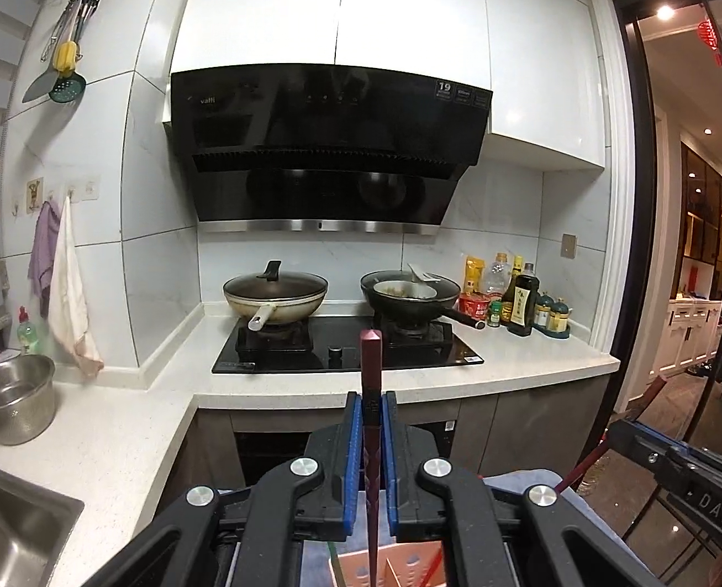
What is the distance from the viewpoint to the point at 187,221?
1052 mm

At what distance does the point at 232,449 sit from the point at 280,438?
0.14m

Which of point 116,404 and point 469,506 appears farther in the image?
point 116,404

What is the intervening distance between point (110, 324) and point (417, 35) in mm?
1112

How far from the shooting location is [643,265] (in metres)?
0.91

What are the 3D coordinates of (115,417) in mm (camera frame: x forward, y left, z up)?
(562, 540, -260)

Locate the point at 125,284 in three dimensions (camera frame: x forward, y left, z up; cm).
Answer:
(63.6, 53.4, 2.8)

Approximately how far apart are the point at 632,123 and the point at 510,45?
51.4 cm

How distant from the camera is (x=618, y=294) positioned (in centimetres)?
95.0

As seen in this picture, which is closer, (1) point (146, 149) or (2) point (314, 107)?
(1) point (146, 149)

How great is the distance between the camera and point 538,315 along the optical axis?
1261mm

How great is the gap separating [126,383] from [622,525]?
80.22 inches

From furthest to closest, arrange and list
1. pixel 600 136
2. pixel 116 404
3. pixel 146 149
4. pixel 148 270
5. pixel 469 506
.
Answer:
pixel 600 136 → pixel 148 270 → pixel 146 149 → pixel 116 404 → pixel 469 506

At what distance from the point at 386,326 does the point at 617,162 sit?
1.03 metres

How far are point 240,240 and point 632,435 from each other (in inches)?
50.22

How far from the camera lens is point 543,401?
2.982ft

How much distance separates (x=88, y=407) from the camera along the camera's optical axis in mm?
570

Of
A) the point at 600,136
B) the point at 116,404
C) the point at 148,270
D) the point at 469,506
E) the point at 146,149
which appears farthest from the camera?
the point at 600,136

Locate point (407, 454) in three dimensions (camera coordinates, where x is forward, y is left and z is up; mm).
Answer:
(84, -13, -43)

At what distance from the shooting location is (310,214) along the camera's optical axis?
1.16 meters

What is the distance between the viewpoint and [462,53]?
795 mm

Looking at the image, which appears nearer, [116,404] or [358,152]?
[116,404]

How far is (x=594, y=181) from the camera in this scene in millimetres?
1031
